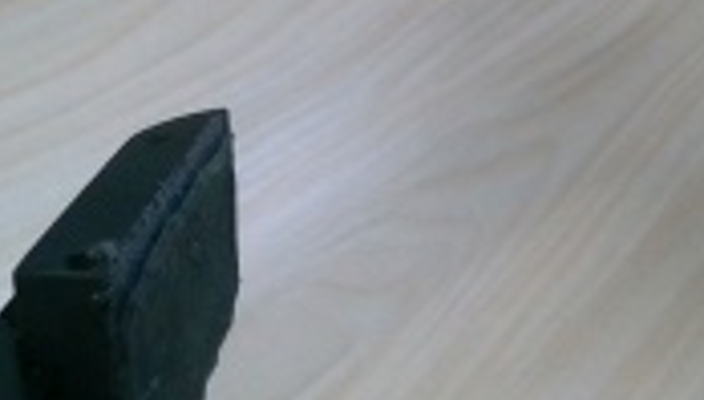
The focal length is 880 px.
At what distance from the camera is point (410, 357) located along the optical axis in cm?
28.6

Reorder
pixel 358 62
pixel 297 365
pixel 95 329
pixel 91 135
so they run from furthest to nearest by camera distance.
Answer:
pixel 358 62
pixel 91 135
pixel 297 365
pixel 95 329

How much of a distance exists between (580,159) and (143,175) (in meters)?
0.287

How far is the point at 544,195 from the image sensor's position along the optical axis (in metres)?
0.333

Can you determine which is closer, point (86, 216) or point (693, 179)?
point (86, 216)

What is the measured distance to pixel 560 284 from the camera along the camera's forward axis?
31.4cm

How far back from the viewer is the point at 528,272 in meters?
0.313

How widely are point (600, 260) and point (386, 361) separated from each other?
9.6cm

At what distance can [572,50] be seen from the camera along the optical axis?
380mm

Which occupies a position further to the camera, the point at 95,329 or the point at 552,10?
the point at 552,10

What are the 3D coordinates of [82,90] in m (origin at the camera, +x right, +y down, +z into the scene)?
(-0.091, -0.038, 0.306)

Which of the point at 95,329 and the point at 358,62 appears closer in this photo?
the point at 95,329

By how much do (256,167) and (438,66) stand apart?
0.093 metres

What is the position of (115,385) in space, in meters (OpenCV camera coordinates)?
(-0.018, 0.014, 0.072)

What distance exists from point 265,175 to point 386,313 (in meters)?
0.063

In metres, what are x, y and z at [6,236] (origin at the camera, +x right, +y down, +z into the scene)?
(-0.103, 0.010, 0.273)

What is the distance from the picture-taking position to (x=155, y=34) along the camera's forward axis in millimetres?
327

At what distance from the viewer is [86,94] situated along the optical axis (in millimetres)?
306

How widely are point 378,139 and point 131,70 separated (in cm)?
9.2

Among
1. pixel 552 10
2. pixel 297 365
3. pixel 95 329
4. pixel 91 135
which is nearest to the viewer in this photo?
pixel 95 329

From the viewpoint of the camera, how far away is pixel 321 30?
34.9 cm

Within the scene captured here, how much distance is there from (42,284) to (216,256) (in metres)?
0.025

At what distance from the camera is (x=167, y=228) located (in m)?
0.079
